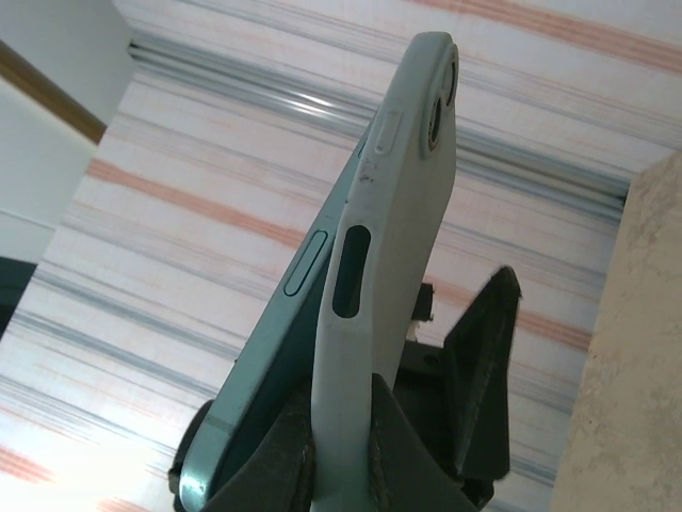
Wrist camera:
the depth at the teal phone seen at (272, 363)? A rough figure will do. 94 mm
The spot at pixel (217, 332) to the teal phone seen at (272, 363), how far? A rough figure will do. 677 mm
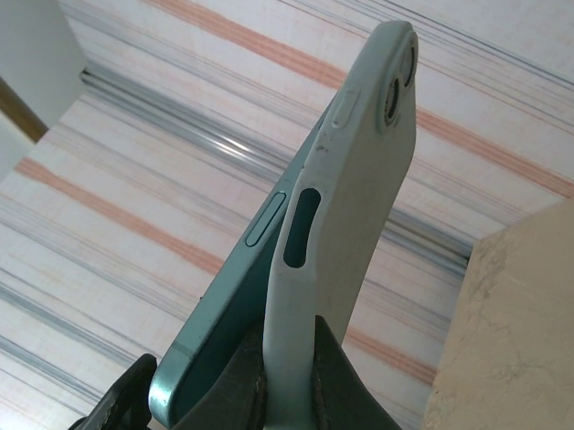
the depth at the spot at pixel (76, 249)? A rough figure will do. 711 mm
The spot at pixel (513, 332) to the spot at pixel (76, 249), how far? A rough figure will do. 768 mm
